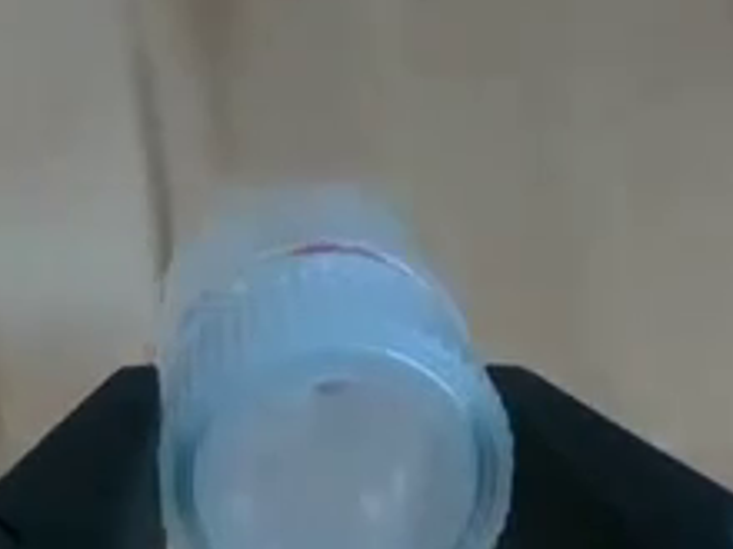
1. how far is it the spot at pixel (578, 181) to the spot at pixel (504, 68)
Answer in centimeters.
roughly 2.6 centimeters
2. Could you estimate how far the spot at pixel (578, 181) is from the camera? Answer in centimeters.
It's about 21.3 centimeters away.
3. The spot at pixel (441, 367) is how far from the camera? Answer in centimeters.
9.2 centimeters or so.
